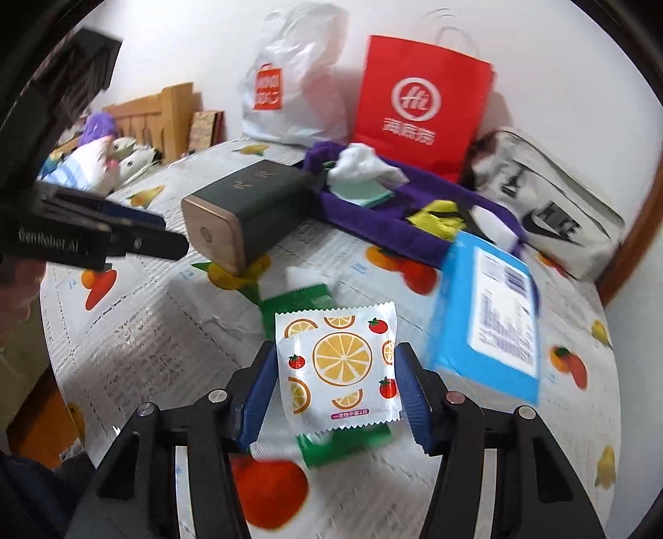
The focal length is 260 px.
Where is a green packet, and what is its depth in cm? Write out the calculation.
Position in the image: (316, 296)
Endpoints: (262, 323), (328, 289)
Apparent size = sqrt((328 - 262)**2 + (323 - 289)**2) = 74 px
Actual size ~ 5.5 cm
Distance from the camera = focal length * actual size / apparent size = 260 * 5.5 / 74 = 19.3 cm
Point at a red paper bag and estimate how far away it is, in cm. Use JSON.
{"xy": [422, 100], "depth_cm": 34.3}
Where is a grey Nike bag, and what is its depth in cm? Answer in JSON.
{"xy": [539, 206], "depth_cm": 32.0}
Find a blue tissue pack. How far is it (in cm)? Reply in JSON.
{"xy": [484, 336], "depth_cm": 14.4}
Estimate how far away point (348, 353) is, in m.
0.116
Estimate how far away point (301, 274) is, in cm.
23.5
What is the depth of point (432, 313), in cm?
22.9
